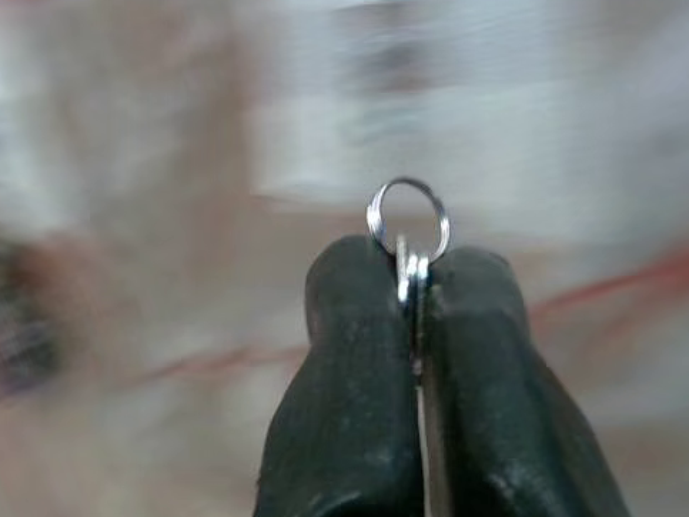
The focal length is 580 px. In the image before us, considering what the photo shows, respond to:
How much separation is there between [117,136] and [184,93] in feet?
0.121

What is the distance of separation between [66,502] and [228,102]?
263mm

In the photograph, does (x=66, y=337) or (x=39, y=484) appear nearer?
(x=66, y=337)

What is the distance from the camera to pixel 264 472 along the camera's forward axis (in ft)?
0.201

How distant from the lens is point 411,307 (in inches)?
3.45

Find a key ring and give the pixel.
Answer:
[407, 217]

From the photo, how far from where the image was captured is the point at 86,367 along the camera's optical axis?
26.3cm

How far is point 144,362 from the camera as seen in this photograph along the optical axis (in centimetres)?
24.1

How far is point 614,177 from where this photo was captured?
0.127m

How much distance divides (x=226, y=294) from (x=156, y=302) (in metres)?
0.037

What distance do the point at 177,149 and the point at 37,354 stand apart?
150 mm

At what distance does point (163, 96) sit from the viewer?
18.6 centimetres

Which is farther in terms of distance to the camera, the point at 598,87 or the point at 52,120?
the point at 52,120

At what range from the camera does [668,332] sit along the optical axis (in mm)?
133

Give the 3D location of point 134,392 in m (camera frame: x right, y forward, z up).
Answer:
(-0.090, 0.252, -0.057)

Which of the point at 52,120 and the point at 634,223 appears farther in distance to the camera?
the point at 52,120

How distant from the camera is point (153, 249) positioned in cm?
21.4

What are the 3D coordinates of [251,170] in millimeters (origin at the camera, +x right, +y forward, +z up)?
(-28, 178, 27)
